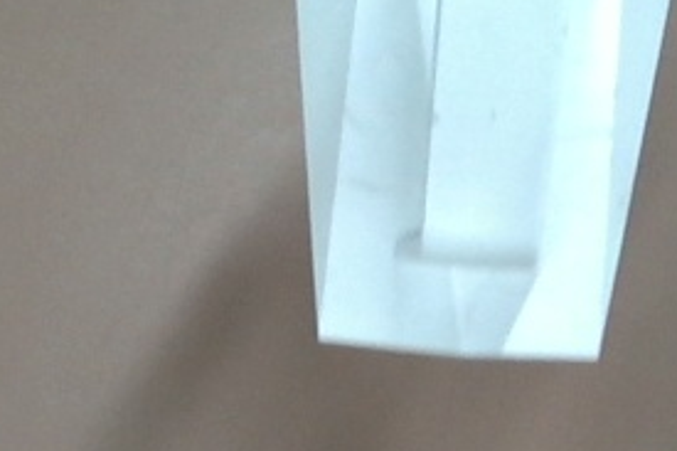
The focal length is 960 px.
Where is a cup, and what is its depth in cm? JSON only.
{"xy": [486, 57], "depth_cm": 24.1}
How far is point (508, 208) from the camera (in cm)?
25.4
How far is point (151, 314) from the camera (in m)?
0.661
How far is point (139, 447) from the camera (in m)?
0.642
